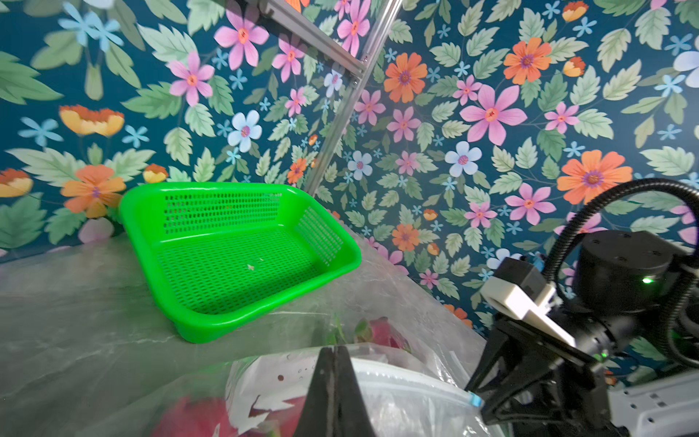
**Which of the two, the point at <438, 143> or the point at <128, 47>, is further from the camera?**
point at <438, 143>

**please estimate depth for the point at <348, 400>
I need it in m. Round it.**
0.07

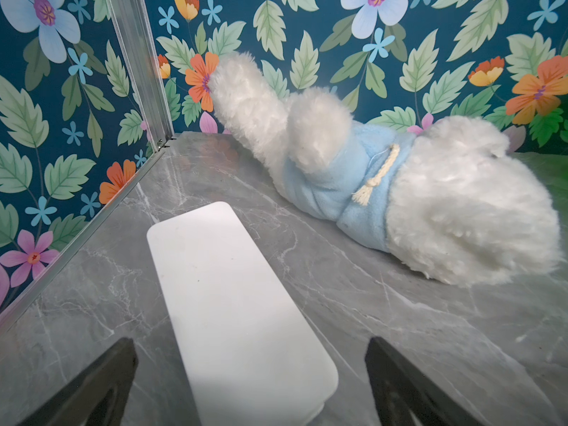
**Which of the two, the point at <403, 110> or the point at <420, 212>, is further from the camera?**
point at <403, 110>

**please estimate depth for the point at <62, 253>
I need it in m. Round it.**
0.23

